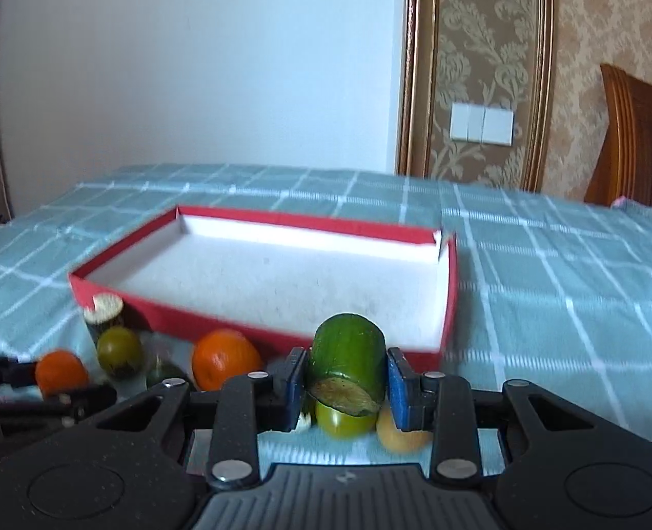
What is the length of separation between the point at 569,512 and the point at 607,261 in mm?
484

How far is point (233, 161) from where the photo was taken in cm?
94.6

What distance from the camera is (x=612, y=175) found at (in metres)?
0.825

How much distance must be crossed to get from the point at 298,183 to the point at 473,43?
564mm

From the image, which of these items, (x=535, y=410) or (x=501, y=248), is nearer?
(x=535, y=410)

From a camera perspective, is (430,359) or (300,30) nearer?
(430,359)

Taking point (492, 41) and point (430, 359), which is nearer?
point (430, 359)

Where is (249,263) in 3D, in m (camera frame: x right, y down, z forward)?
(-0.075, -0.002, 0.371)

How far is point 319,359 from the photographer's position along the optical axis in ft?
0.418

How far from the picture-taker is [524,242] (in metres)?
0.431

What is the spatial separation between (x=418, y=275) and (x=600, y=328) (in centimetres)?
18.3

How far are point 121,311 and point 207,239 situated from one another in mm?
180

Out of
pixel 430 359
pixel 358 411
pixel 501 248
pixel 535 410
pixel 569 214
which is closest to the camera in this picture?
pixel 535 410

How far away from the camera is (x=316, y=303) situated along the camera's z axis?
12.34 inches

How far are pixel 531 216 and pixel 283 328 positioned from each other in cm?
42.7

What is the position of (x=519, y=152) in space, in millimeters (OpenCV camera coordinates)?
(496, -293, 869)

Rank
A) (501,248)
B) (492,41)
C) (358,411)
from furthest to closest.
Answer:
(492,41), (501,248), (358,411)

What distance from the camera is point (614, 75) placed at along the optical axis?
0.764 meters

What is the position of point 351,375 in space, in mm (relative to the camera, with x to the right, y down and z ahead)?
(8, 35, 119)

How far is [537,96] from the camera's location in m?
0.804

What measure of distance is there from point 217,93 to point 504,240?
2.505ft

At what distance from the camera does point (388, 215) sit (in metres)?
0.501

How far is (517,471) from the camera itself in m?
0.051
